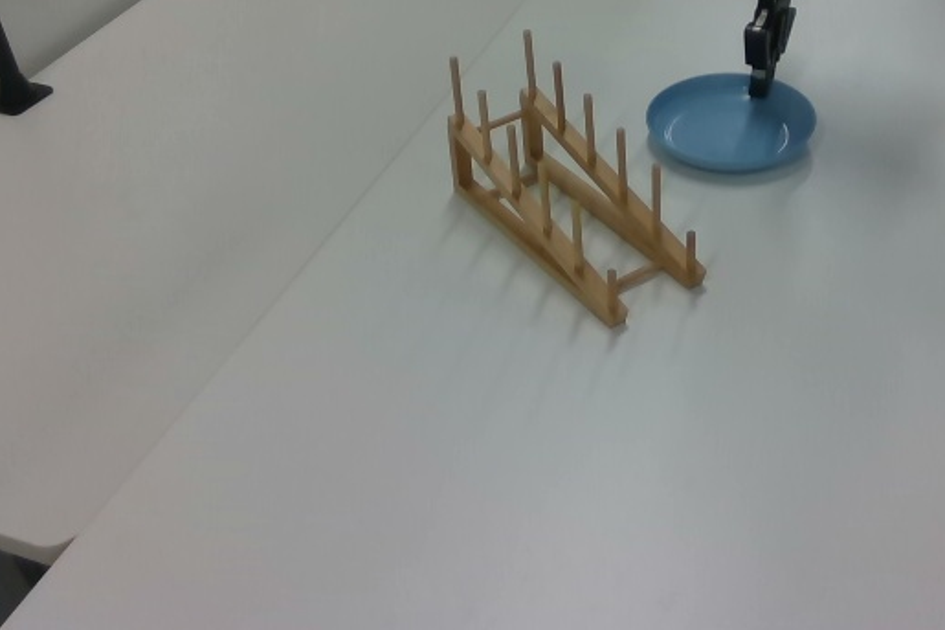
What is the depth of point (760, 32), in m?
1.302
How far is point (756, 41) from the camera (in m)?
1.313
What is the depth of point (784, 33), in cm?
136.3
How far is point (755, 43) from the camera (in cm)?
132.3
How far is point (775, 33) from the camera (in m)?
1.342
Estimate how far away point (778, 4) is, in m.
1.323
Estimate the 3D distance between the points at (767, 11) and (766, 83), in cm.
9.6
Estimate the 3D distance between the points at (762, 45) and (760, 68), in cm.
5.3
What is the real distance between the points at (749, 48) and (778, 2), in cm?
6.3
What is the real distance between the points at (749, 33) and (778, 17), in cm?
5.0
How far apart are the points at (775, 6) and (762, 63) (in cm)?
6.9
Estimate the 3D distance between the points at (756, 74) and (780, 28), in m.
0.064
